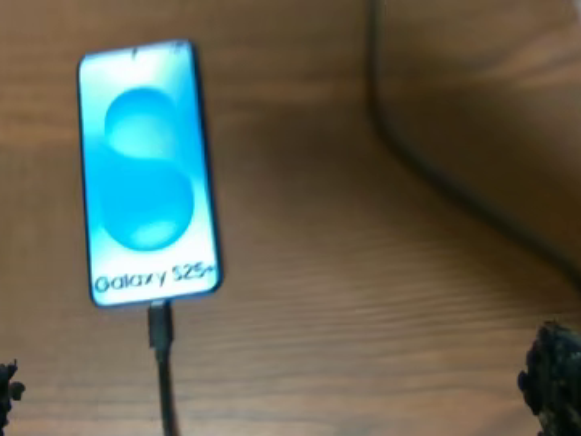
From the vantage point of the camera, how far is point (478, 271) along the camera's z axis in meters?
0.30

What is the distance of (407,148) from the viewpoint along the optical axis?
1.026 ft

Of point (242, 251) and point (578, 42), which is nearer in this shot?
point (242, 251)

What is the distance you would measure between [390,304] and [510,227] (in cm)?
8.2

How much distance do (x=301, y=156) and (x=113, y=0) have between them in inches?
6.40

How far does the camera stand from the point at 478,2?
0.34m

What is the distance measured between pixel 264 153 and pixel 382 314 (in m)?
0.11

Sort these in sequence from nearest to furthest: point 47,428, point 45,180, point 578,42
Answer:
point 47,428, point 45,180, point 578,42

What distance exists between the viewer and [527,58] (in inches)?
12.90

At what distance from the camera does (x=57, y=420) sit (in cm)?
27.5

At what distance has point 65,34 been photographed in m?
0.32

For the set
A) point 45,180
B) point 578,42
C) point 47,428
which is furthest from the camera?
point 578,42

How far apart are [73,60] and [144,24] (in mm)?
50

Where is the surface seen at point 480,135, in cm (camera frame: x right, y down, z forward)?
(11.1, -4.9, 31.6)

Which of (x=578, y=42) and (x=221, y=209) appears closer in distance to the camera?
(x=221, y=209)

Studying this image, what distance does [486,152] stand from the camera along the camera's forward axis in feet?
1.03

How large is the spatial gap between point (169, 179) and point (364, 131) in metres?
0.12

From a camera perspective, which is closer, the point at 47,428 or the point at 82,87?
the point at 47,428

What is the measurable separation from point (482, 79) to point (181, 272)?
8.40 inches

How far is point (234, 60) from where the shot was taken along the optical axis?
322mm

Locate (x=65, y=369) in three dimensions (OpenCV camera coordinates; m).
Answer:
(-0.124, 0.083, 0.280)

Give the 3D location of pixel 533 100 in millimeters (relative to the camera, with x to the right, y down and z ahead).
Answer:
(145, -71, 322)

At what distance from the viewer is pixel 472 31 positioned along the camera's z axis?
0.33 m
